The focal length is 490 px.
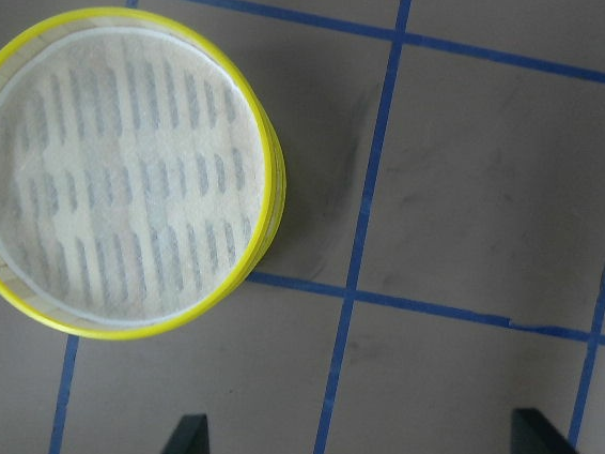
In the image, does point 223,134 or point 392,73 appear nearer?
point 223,134

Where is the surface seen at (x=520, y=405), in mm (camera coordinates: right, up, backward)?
(207, -169, -458)

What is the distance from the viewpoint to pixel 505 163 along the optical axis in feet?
1.48

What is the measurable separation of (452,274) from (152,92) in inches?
11.84

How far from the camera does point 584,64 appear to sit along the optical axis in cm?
44.6

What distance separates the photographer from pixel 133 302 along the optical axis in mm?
369

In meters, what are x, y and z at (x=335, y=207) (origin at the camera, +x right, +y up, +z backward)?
(0.030, 0.018, -0.455)

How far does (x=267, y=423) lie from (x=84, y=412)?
171 millimetres

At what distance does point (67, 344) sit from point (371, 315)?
28.3 centimetres

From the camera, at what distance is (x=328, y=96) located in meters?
0.45

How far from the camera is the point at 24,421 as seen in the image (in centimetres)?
46.7

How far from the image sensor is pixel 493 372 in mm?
457

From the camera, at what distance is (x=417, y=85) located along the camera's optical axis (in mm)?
450

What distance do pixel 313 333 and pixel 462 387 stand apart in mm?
150

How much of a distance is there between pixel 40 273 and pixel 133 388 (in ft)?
0.51

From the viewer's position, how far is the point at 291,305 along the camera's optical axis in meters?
0.46

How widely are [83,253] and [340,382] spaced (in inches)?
9.86

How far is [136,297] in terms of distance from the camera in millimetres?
370

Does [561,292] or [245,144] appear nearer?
[245,144]

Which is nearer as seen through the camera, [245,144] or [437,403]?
[245,144]

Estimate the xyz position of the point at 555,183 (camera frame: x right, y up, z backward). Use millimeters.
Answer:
(235, 40, -451)
